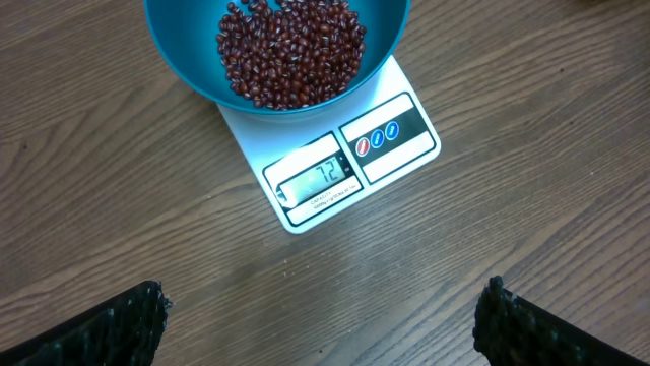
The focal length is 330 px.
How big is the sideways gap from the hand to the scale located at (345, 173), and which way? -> Right 16 millimeters
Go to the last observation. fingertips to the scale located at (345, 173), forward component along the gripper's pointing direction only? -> 182 millimeters
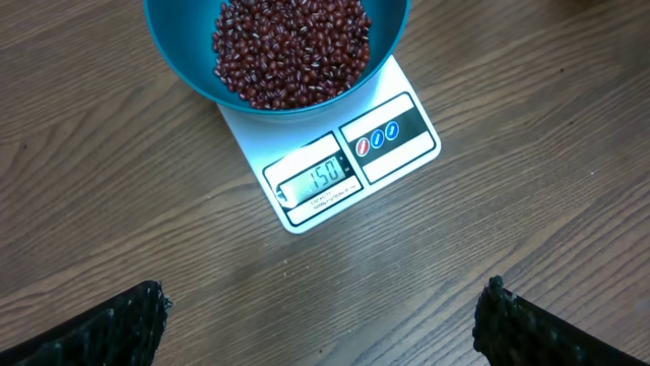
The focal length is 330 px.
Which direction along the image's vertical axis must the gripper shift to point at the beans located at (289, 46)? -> Up
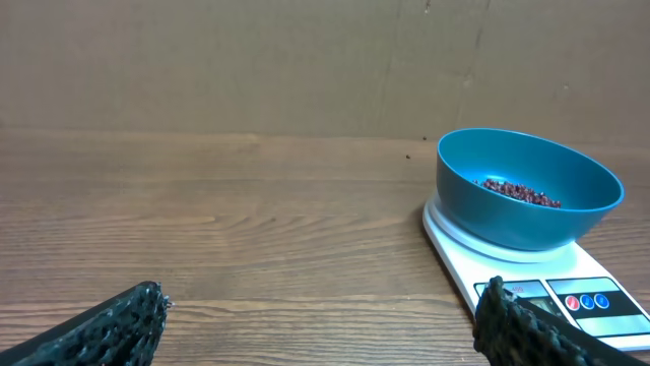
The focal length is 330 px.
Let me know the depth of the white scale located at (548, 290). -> 295 millimeters
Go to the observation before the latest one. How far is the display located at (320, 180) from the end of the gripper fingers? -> 185 millimeters
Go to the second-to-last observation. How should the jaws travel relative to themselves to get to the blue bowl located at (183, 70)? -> Left 88 millimeters, up 45 millimeters, forward 143 millimeters
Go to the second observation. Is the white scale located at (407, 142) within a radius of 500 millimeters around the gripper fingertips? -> Yes
